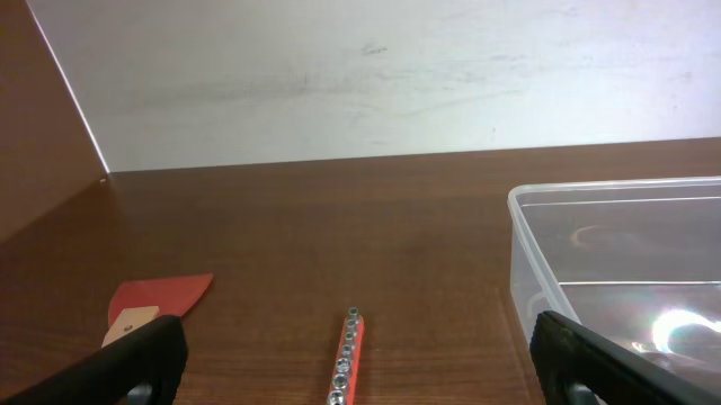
Forward distance along the approach axis, fingertips to the container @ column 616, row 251 in cm? Roughly is fine. -> 20
Looking at the gripper, is the container off to its left or its right? -> right
